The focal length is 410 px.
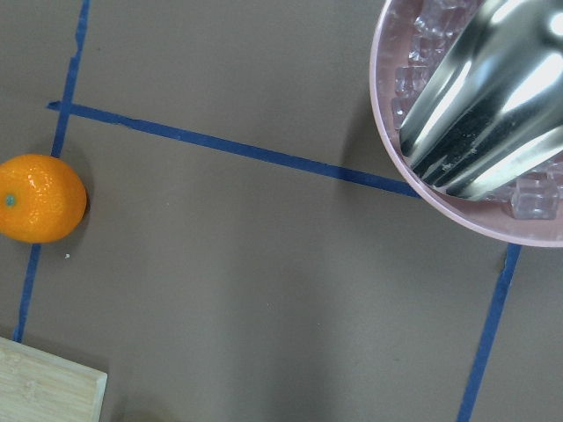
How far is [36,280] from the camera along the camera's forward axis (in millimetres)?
388

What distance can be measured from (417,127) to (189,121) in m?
0.194

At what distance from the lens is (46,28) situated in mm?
372

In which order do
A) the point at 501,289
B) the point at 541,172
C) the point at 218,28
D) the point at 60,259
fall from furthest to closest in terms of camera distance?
1. the point at 60,259
2. the point at 218,28
3. the point at 501,289
4. the point at 541,172

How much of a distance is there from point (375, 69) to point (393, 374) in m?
0.247

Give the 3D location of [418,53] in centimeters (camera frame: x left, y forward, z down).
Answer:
(-9.7, 29.0, -11.2)

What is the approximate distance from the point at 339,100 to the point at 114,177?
0.692ft

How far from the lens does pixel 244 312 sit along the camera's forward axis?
1.177 ft

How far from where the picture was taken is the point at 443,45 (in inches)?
11.21

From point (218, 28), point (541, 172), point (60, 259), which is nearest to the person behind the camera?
point (541, 172)

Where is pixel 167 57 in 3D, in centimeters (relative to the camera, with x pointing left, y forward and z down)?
(10.1, 35.6, -13.3)

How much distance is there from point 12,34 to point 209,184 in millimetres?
236

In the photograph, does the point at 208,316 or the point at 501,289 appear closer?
the point at 501,289

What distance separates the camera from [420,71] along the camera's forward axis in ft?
0.947

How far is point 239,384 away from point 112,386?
0.124 meters

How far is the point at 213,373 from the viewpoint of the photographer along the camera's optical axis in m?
0.366

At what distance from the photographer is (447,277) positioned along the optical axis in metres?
0.331

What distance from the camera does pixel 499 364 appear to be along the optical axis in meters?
0.328

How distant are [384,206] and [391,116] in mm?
89

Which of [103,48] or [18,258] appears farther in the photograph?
[18,258]

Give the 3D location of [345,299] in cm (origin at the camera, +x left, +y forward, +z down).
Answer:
(-5.3, 34.5, 7.6)

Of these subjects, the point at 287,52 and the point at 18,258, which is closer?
the point at 287,52

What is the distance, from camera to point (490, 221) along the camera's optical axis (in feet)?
0.856
